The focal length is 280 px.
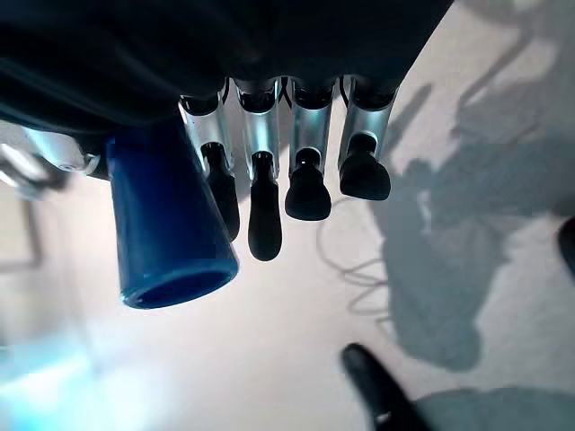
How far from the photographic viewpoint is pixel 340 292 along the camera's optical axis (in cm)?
45.9

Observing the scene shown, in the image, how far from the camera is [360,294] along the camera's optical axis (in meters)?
0.44

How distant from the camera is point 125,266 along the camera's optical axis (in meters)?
0.07

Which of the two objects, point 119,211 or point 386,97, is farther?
point 386,97

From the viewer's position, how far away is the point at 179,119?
80 millimetres

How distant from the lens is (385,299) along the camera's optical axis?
0.42 meters

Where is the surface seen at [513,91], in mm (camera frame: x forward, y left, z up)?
(276, -235, 136)

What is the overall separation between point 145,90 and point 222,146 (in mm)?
68

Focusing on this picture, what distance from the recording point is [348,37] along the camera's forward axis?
0.212 ft

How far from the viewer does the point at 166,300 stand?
7.4 cm

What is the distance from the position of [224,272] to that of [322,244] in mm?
399

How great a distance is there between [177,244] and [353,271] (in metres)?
0.41

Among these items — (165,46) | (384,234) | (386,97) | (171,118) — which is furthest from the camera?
(384,234)

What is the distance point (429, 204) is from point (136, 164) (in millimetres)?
368

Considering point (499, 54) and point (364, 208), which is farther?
point (364, 208)

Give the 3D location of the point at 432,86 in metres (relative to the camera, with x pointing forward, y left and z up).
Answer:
(0.312, -0.174, 0.157)

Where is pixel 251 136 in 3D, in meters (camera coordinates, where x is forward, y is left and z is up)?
(0.131, 0.011, 0.043)

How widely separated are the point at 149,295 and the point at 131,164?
0.111 feet

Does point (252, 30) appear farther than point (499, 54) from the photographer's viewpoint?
No

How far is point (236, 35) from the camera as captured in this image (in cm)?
5.6

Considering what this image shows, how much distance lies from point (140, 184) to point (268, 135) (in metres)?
0.07

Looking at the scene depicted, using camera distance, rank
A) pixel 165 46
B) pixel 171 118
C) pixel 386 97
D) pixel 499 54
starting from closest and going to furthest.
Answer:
pixel 165 46 < pixel 171 118 < pixel 386 97 < pixel 499 54

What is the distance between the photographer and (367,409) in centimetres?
46.7
